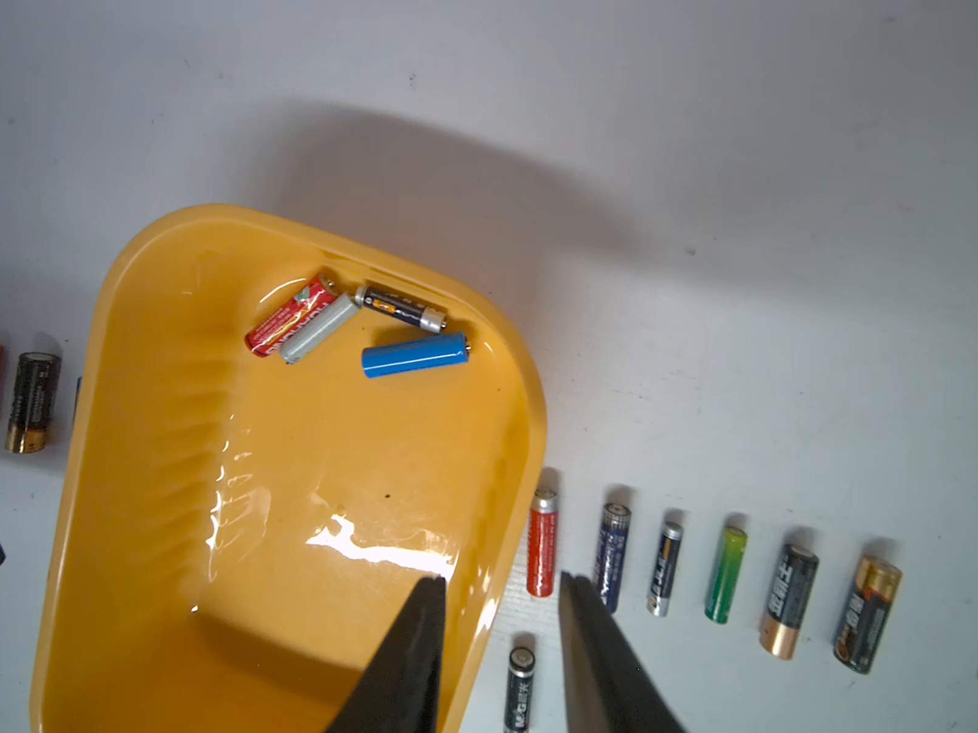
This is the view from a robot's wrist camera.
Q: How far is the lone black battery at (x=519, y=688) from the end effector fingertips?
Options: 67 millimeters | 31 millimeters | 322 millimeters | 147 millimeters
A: 147 millimeters
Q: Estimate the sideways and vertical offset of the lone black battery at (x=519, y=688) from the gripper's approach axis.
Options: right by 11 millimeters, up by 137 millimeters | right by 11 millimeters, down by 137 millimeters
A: right by 11 millimeters, down by 137 millimeters
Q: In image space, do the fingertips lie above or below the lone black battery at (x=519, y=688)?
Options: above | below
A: above
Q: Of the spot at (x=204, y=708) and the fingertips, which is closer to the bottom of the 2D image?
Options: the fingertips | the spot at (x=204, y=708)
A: the spot at (x=204, y=708)
